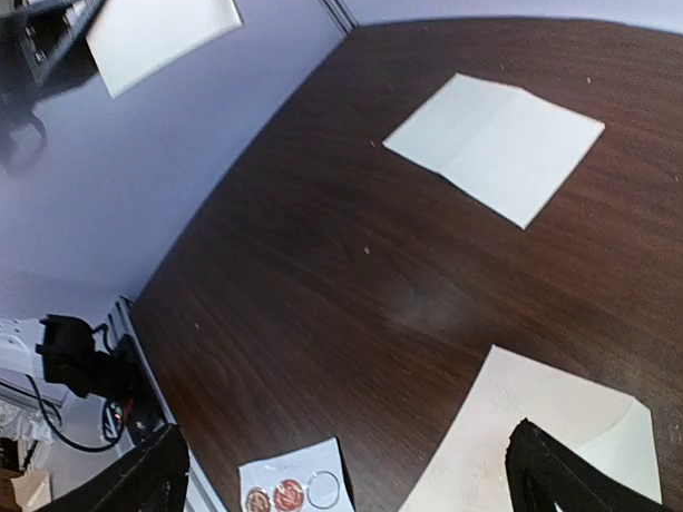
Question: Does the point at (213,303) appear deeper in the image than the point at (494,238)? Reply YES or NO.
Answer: YES

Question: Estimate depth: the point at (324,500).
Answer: 25.8 centimetres

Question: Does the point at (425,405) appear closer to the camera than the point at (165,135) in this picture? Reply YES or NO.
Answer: YES

